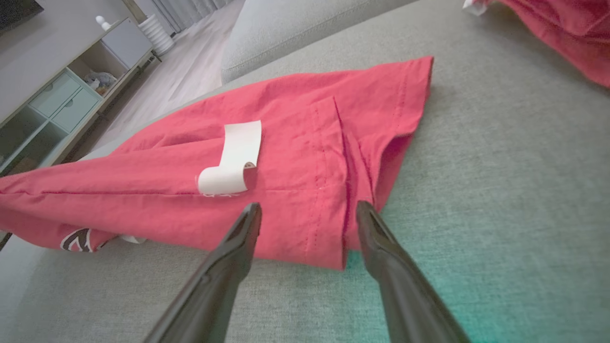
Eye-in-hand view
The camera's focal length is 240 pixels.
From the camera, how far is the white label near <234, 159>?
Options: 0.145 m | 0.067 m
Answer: 0.145 m
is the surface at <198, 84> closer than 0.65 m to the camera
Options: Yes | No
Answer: No
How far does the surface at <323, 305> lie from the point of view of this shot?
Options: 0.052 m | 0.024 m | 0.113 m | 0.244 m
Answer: 0.113 m
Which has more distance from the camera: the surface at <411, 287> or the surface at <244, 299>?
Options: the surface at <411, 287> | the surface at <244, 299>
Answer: the surface at <244, 299>
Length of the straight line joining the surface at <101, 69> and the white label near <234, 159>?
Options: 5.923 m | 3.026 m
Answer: 3.026 m
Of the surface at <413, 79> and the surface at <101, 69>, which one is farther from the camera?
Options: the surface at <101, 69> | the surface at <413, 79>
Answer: the surface at <101, 69>
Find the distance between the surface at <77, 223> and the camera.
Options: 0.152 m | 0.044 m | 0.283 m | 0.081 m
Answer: 0.152 m
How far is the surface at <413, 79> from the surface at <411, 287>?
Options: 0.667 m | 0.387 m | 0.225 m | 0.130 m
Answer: 0.130 m
